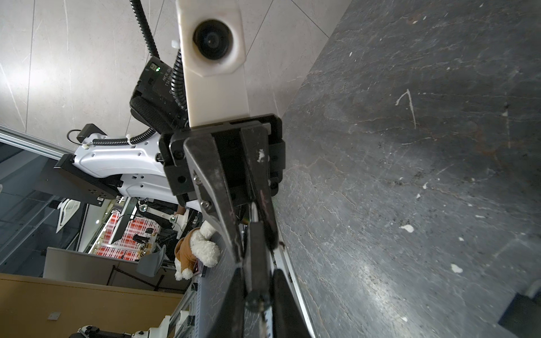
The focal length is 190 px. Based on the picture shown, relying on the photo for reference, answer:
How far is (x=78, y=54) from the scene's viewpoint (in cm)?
52.3

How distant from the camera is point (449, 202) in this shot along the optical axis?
0.203 m

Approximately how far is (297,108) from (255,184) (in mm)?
500

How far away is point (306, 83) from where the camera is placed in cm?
56.8

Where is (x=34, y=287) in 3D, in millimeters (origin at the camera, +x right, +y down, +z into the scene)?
(-2076, 1025, 1746)

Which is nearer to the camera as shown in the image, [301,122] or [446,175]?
[446,175]

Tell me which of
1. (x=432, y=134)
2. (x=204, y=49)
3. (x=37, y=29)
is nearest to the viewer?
(x=204, y=49)

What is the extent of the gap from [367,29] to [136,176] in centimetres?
56.7

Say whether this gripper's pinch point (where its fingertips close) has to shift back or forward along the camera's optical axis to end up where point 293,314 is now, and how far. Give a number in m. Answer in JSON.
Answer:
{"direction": "back", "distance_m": 0.031}

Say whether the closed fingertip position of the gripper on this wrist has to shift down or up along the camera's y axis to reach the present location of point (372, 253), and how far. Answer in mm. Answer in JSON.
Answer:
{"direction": "down", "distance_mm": 55}

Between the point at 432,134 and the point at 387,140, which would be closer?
the point at 432,134

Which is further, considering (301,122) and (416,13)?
(301,122)

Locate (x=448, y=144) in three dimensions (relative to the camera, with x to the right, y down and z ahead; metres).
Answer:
(0.222, -0.028, 0.221)

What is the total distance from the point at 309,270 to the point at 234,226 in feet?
0.929

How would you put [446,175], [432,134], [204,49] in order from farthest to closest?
[432,134] → [446,175] → [204,49]

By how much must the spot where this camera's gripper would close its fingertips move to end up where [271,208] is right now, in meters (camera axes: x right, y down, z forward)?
(0.008, -0.030, 0.012)

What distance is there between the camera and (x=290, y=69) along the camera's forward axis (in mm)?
649

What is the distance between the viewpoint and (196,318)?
640 millimetres

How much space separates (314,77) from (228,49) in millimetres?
507

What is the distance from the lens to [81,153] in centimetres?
32.1

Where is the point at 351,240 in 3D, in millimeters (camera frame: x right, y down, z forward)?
(138, 99, 281)

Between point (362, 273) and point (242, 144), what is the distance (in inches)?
9.50

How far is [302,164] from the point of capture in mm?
446

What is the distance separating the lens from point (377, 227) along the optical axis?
25.6cm

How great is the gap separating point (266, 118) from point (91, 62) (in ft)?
2.153

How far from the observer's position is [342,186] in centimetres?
32.9

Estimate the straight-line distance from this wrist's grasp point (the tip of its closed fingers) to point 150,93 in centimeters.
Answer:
19.8
